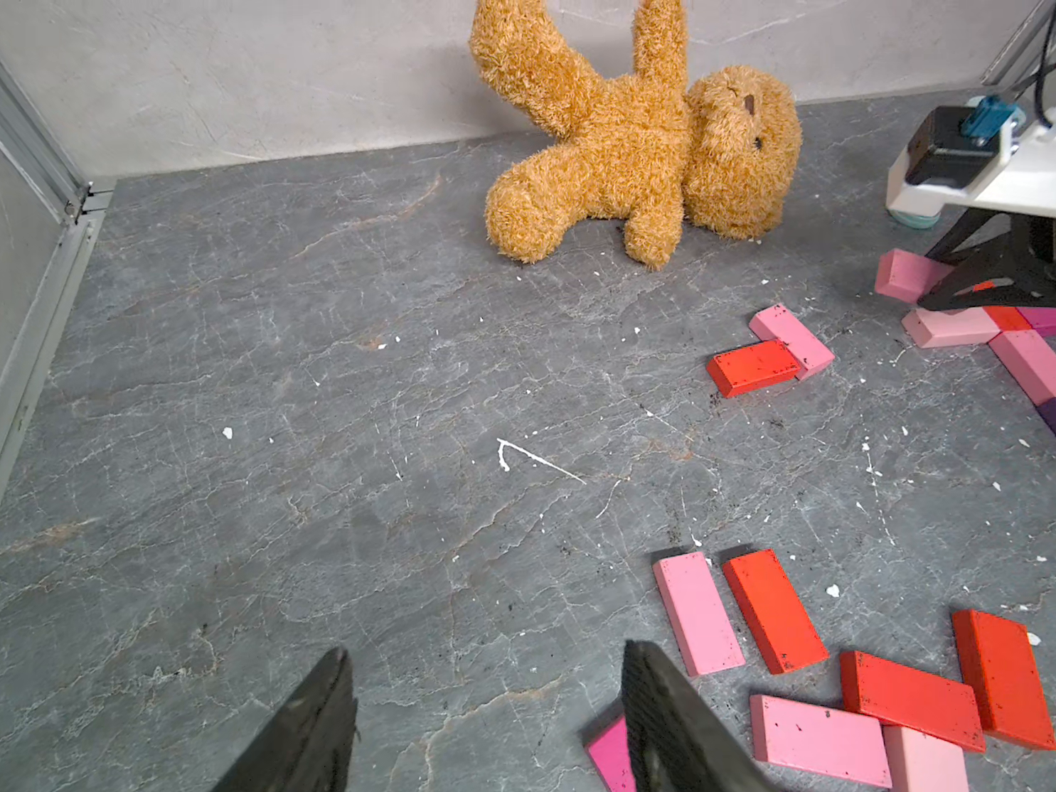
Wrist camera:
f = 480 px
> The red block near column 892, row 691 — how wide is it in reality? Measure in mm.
29 mm.
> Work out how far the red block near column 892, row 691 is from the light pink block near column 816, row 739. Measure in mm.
50 mm.
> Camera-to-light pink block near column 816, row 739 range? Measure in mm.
238 mm.
